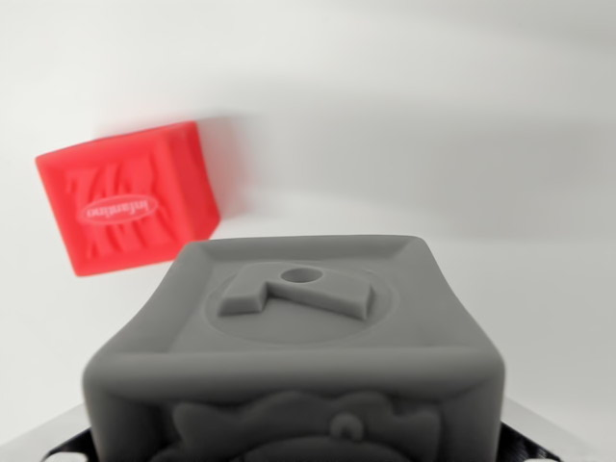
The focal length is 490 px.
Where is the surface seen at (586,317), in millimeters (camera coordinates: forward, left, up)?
(270, -149, -46)

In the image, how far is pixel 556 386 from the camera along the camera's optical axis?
0.282 metres

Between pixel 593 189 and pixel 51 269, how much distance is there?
0.288m

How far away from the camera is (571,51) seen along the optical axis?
23.3 cm

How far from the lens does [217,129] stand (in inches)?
9.62

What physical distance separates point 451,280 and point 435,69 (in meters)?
0.110

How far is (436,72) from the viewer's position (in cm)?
23.6

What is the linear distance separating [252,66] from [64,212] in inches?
4.25

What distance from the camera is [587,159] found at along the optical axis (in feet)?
0.809

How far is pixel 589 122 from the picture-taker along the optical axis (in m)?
0.242

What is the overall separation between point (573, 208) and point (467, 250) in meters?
0.057

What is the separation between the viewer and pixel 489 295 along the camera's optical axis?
0.267 m

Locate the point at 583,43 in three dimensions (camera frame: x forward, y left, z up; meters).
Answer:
(0.232, -0.127, 0.089)

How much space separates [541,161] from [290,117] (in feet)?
0.420

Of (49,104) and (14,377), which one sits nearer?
(49,104)

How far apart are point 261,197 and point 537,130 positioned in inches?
5.60

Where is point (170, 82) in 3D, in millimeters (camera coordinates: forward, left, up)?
(239, 71, 73)

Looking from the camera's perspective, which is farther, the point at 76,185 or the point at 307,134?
the point at 307,134

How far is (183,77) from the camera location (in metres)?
0.238

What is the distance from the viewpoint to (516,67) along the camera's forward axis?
0.771 ft

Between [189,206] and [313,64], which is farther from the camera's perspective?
[313,64]

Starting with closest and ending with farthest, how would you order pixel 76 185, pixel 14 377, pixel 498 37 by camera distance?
pixel 76 185, pixel 498 37, pixel 14 377

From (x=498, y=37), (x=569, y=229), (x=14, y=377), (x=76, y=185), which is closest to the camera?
(x=76, y=185)
